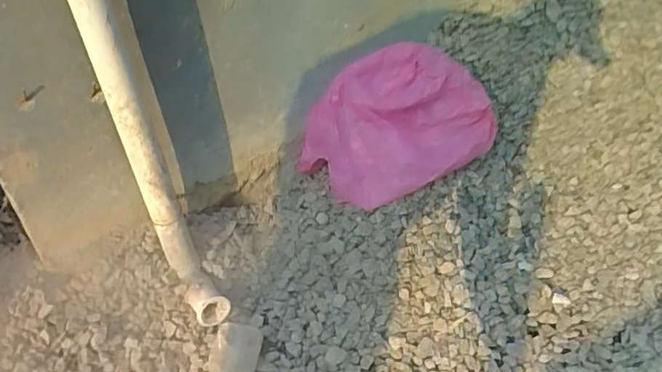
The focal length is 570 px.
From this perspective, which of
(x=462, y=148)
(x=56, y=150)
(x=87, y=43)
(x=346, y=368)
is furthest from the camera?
(x=462, y=148)

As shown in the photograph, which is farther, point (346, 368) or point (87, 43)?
point (346, 368)

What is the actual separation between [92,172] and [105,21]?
1.096ft

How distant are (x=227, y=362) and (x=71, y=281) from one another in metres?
0.362

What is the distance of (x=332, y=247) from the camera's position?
129.7cm

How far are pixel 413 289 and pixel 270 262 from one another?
33.8cm

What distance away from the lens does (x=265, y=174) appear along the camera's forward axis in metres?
1.341

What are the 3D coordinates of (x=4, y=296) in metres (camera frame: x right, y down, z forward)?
(-0.633, 0.214, 1.099)

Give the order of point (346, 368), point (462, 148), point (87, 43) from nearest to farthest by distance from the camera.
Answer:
1. point (87, 43)
2. point (346, 368)
3. point (462, 148)

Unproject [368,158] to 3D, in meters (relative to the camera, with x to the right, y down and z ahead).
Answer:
(0.086, -0.065, 1.307)

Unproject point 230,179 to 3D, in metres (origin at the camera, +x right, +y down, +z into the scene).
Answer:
(-0.225, -0.016, 1.276)

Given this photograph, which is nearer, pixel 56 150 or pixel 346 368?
pixel 56 150

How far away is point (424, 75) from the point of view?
50.23 inches

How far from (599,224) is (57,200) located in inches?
46.33

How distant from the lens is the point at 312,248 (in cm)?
133.3

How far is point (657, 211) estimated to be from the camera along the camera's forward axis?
1335 millimetres

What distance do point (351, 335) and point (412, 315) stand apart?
137 mm

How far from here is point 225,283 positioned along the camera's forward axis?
1.255 metres

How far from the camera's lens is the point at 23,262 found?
3.637 ft

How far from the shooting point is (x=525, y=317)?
121.3 cm

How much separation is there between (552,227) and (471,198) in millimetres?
200

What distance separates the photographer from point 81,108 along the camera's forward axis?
0.990 metres

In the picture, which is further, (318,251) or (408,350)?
(318,251)
